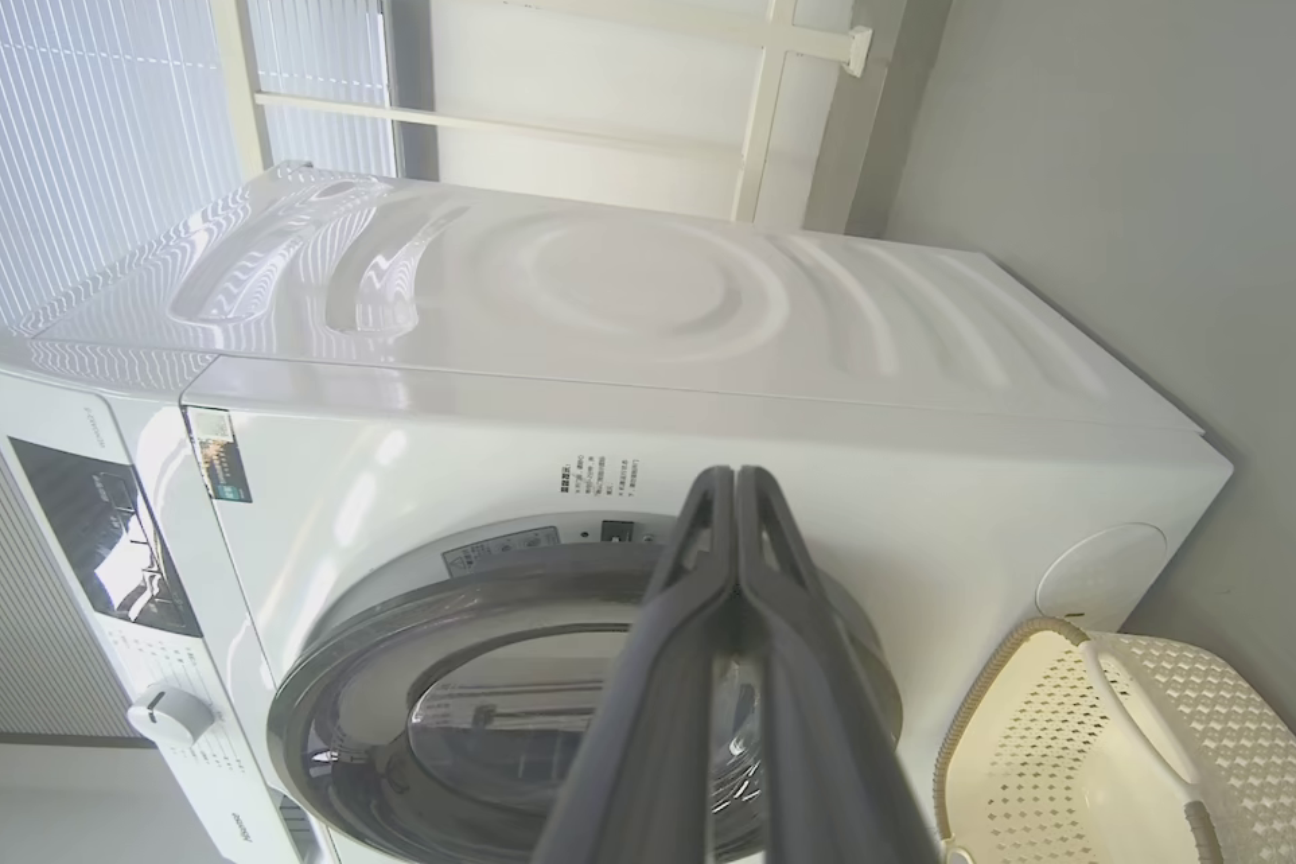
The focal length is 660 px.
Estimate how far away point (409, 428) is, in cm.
38.3
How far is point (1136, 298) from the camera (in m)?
0.620
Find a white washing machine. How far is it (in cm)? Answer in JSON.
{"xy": [362, 421], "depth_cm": 37.9}
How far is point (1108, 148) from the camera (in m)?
0.667
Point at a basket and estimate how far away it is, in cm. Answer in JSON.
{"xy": [1069, 785], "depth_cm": 60.8}
